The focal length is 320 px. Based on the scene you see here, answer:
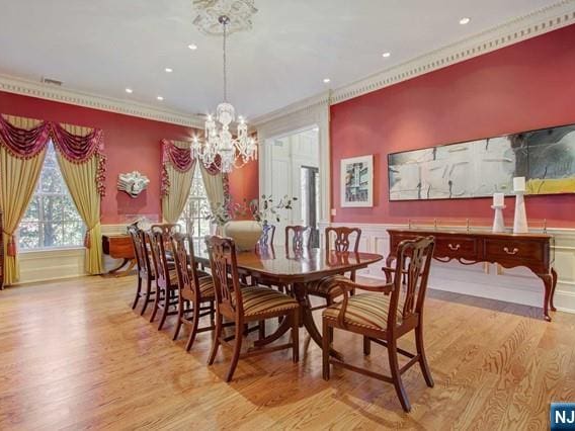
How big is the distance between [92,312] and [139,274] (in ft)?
2.00

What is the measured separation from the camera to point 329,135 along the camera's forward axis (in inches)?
222

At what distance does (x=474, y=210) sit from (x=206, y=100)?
4.77 m

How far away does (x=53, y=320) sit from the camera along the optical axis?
3.36 m

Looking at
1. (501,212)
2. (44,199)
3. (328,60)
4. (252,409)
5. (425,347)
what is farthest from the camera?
(44,199)

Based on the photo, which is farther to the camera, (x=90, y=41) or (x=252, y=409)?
(x=90, y=41)

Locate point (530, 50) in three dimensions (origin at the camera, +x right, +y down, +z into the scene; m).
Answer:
(2.70, -1.84, 3.56)

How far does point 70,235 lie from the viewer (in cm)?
550

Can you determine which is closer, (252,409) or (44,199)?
(252,409)

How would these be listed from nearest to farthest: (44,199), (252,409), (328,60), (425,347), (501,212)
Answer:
(252,409)
(425,347)
(501,212)
(328,60)
(44,199)

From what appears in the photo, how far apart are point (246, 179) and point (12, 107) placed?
14.1 feet

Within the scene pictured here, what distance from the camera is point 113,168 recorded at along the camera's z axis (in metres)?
5.83

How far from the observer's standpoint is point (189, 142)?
6848 mm

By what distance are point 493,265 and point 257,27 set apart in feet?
12.9

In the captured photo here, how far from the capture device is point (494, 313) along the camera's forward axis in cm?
339

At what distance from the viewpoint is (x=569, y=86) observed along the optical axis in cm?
334

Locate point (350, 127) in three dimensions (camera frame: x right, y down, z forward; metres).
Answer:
(1.05, -1.46, 5.35)

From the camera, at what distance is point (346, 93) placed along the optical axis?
17.5ft

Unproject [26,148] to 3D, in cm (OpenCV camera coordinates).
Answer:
(-396, -102, 488)

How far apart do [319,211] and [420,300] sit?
12.6 ft

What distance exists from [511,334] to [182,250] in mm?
2953

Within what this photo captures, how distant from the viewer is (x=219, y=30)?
11.7 ft

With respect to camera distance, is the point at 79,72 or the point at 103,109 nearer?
the point at 79,72
